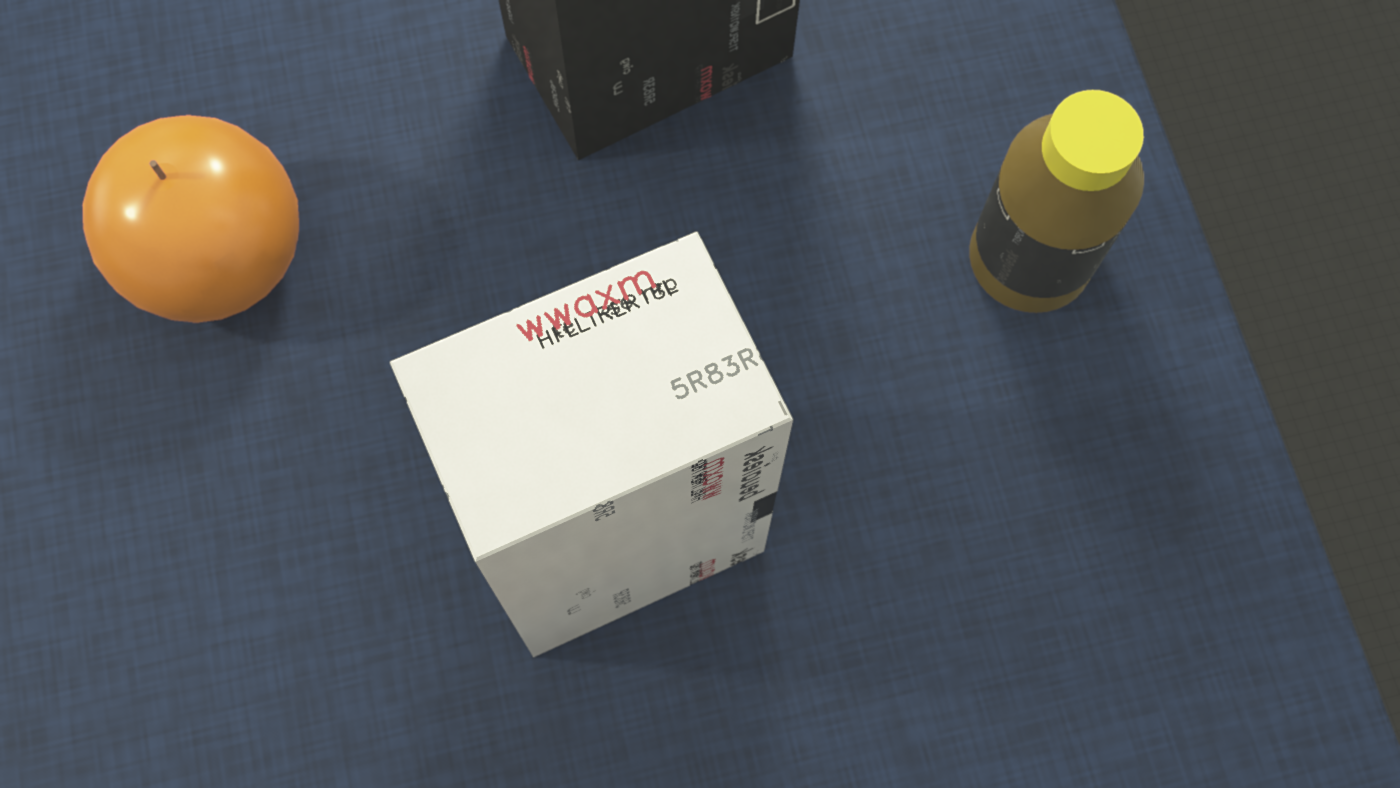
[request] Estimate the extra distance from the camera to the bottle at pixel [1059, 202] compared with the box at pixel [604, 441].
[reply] 11.1 cm
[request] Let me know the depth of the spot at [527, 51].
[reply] 58.9 cm
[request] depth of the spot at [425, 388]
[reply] 40.5 cm
